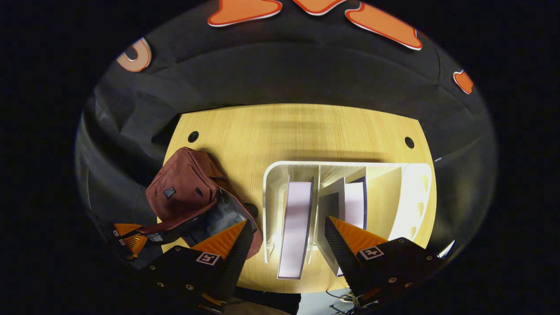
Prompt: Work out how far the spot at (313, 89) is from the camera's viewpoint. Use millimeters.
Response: Approximately 344 mm.

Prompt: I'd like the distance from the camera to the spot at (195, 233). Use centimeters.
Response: Approximately 31.5 cm.

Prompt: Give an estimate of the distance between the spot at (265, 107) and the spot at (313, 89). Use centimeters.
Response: Approximately 20.1 cm.

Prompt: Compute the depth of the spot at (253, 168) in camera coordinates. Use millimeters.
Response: Approximately 409 mm.

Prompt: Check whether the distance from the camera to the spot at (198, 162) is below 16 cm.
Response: No.

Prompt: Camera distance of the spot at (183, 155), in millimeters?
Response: Approximately 314 mm.

